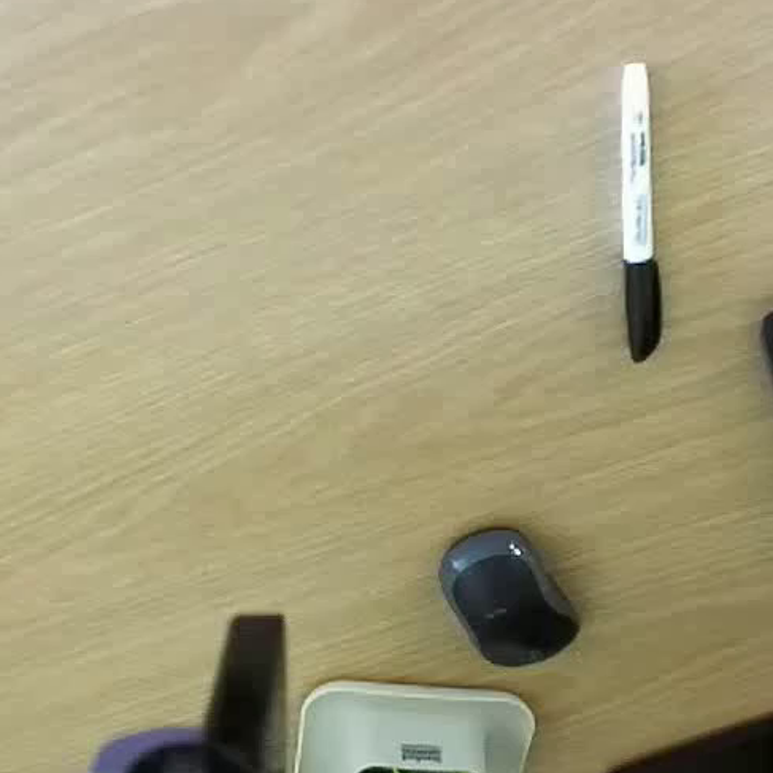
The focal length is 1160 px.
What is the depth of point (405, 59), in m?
0.498
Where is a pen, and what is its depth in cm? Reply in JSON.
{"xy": [635, 124], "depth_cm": 51.2}
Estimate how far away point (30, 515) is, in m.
0.631
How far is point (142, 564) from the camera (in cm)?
65.1
